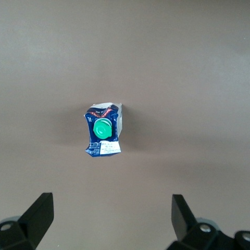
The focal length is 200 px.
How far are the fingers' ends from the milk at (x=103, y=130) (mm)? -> 187 millimetres
